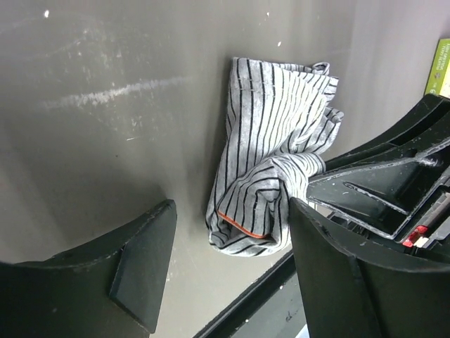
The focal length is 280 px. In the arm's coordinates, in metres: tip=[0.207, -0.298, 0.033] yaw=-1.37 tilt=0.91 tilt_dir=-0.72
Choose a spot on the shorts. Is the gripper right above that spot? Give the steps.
Shorts: at (270, 133)
Where the gripper would land: (200, 191)
Offset right in the image ≈ 0.036 m
Offset up in the image ≈ 0.032 m
Image right, in the arm's axes = (cos(yaw), sin(yaw)) = (cos(-1.37), sin(-1.37)) = (0.199, -0.980)
Image up, in the arm's axes = (-sin(yaw), cos(yaw)) = (0.980, 0.199)
Move = offset right × image right + offset up × image up = 0.036 × (0.199, -0.980) + 0.032 × (0.980, 0.199) = (0.039, -0.029) m
Target = tip + move = (0.207, -0.298) + (0.039, -0.029) = (0.246, -0.327) m
Distance to move = √(0.039² + (-0.029)²) = 0.049 m
Lined up (within 0.02 m)? 0.049 ≥ 0.02, so no
